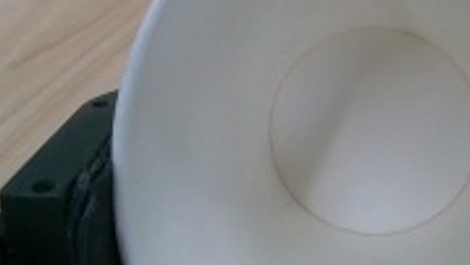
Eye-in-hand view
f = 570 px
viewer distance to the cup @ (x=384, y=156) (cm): 12.2
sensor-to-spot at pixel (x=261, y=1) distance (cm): 9.2
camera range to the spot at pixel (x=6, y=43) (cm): 23.4
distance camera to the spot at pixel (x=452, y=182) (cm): 11.9
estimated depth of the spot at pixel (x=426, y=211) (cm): 12.3
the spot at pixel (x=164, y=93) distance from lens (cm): 8.6
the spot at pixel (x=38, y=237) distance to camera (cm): 7.2
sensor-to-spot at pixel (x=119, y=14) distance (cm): 23.8
